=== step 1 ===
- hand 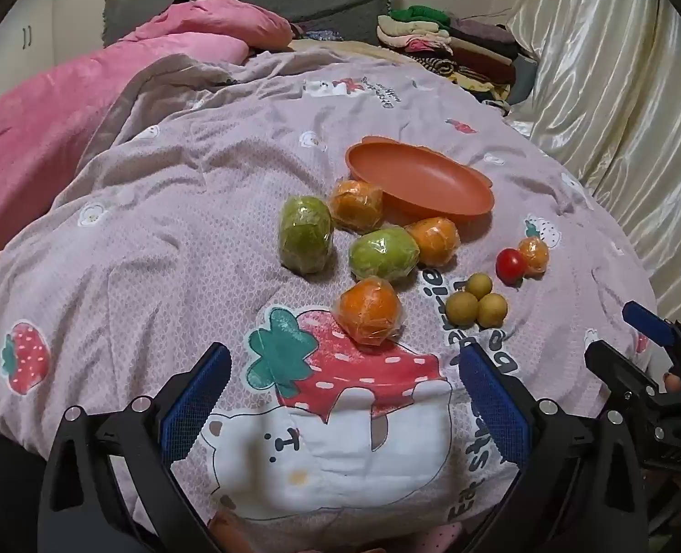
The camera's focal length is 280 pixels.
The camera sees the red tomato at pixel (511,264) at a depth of 22 cm.
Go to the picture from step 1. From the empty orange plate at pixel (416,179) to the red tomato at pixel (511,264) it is 14 cm.
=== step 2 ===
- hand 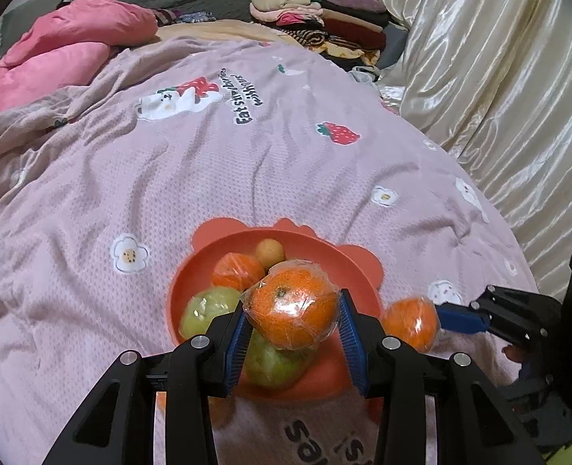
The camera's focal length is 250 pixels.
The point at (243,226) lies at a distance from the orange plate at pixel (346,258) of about 9 cm.
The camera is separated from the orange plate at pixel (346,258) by 19 cm.
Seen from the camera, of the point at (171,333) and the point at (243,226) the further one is the point at (243,226).
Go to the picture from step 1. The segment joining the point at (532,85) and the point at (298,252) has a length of 198 cm.
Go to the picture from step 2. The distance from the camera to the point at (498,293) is 13 cm.
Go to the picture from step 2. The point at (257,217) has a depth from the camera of 22 cm.
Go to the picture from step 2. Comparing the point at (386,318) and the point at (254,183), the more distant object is the point at (254,183).
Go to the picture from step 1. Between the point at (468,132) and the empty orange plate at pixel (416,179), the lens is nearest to the empty orange plate at pixel (416,179).
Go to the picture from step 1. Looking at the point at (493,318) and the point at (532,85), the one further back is the point at (532,85).
